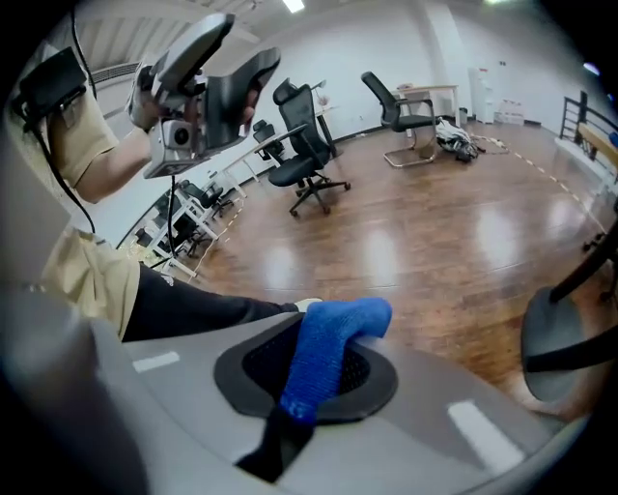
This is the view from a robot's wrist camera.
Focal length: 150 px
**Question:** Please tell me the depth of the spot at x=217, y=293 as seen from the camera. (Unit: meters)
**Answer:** 1.264

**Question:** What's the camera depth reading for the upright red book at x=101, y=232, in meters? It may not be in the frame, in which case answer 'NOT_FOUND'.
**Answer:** NOT_FOUND

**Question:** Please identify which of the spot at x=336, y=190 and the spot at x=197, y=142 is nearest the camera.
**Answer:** spot at x=197, y=142

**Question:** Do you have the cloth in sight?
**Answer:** yes

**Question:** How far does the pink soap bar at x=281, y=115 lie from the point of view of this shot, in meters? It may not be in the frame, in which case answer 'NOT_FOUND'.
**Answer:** NOT_FOUND

